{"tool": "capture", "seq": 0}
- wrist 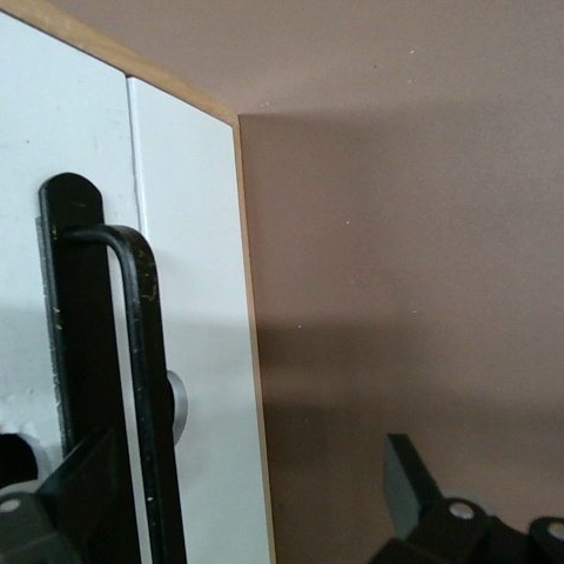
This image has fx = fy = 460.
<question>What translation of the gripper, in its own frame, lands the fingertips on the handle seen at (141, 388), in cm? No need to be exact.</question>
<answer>Head 4 cm to the left, 3 cm up and 0 cm forward.</answer>
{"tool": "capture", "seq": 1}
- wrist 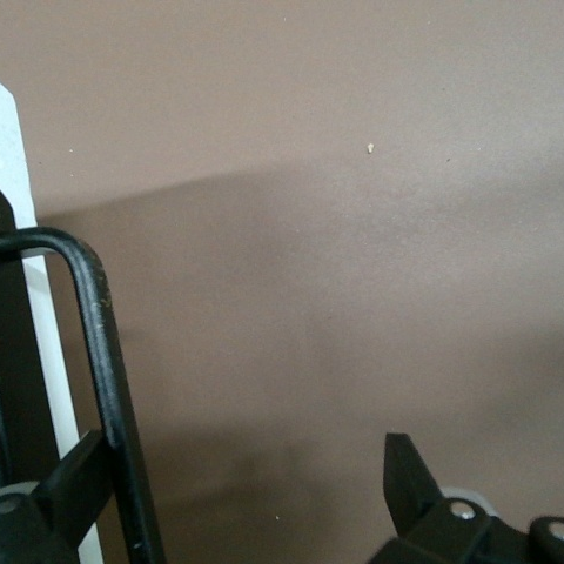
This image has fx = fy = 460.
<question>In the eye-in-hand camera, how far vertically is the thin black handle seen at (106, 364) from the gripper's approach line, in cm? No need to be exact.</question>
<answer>4 cm up in the wrist view.</answer>
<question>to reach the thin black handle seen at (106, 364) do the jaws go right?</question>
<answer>No.</answer>
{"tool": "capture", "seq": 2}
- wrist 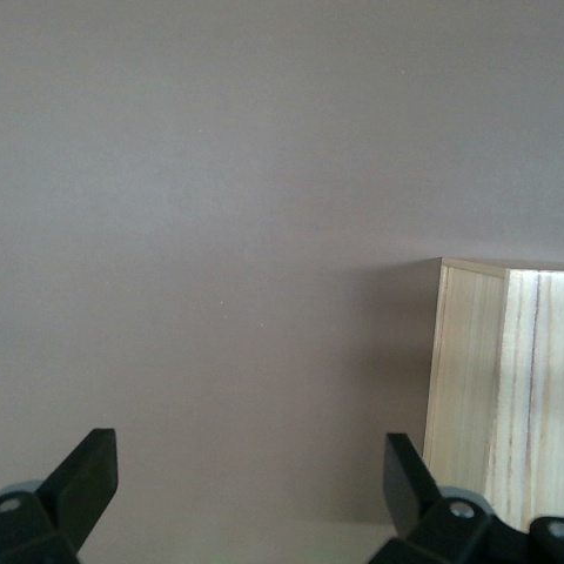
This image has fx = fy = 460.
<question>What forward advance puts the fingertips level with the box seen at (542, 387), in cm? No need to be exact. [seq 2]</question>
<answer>Roughly 27 cm ahead of the tips.</answer>
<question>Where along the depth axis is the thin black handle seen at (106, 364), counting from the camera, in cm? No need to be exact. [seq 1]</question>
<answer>14 cm or so.</answer>
